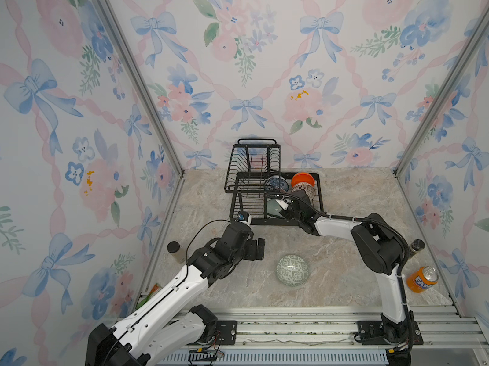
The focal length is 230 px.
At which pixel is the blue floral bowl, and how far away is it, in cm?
(273, 181), 110.5 cm
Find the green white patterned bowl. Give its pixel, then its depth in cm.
(292, 270), 87.9 cm
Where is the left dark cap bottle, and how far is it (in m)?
(172, 246), 0.843 m
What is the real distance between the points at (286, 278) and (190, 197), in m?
0.610
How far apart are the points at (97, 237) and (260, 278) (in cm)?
54.6
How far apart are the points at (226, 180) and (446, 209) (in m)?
0.885
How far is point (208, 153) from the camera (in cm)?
118.4
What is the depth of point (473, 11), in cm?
74.1
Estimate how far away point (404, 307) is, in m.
0.620
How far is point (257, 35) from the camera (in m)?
0.794
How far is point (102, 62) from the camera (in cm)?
71.5
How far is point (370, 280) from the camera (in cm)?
87.2
